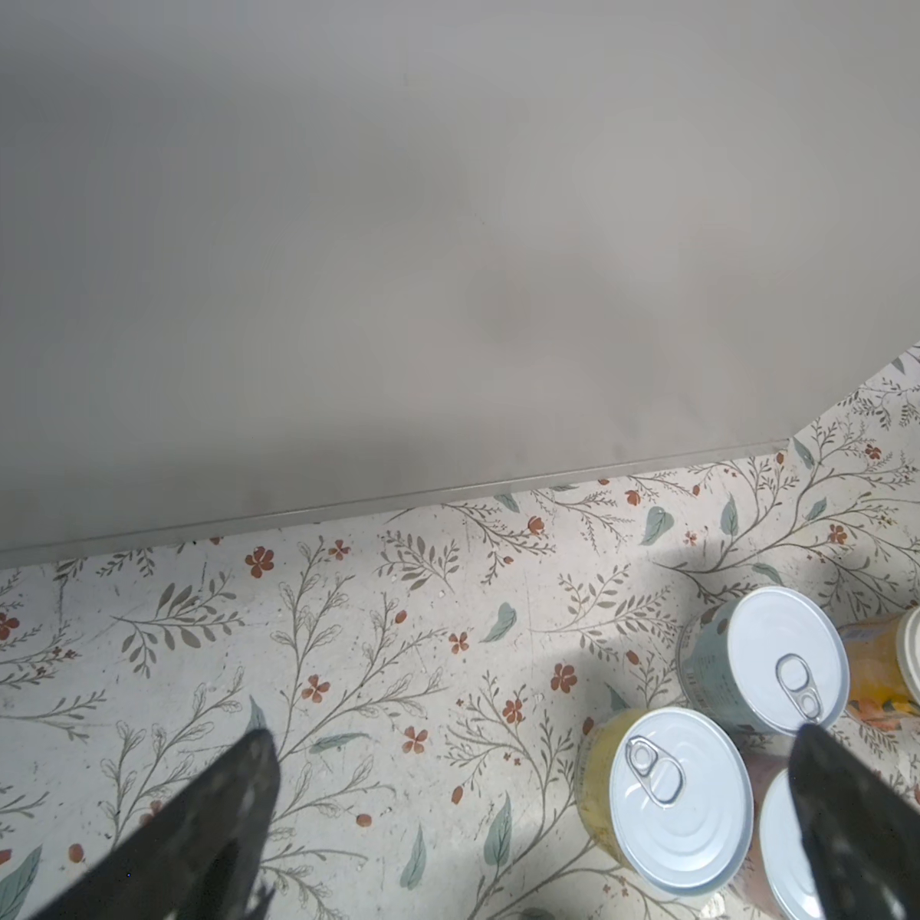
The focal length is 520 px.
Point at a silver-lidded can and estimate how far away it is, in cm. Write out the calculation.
Location: (763, 659)
Edges: (680, 685), (842, 646)
Span in the image = √((842 − 680)² + (685 − 646)²) = 167 px
Physical span ≈ 9.5 cm
Distance = focal length × physical span / span in the image = 520 × 9.5 / 167 = 29.6 cm
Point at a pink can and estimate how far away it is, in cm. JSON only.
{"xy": [773, 879], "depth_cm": 24.5}
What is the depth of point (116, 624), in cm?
28.8
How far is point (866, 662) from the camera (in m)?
0.324
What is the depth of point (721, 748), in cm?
26.5
